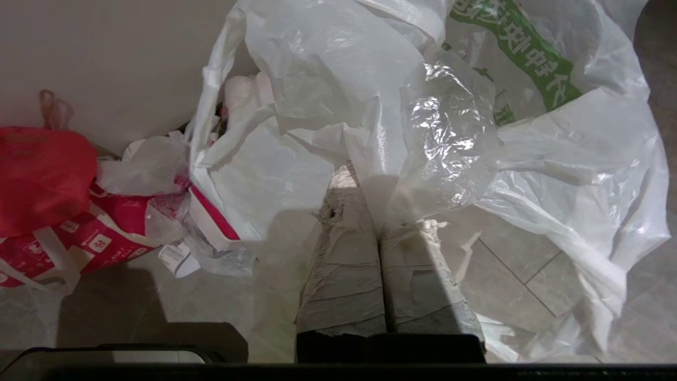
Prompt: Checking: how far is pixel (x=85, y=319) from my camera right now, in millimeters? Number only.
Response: 726

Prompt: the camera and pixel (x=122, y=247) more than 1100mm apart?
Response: No

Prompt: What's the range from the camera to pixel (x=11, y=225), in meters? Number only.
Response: 0.530

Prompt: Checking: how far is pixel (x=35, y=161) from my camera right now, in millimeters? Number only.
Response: 548

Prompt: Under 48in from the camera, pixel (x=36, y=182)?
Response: Yes

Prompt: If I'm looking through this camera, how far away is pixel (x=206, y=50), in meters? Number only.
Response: 0.766

